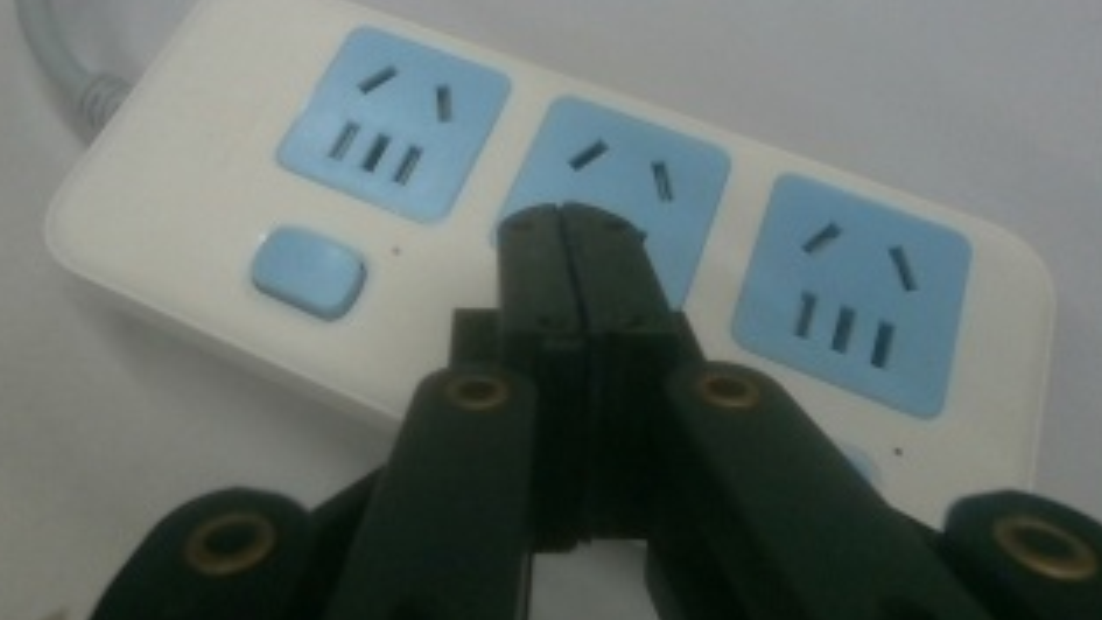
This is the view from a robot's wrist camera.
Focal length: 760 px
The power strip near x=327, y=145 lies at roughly 139mm from the camera.
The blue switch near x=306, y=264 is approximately 12mm in width.
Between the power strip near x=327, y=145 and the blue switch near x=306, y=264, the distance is 24mm.
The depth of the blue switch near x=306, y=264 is 127mm.
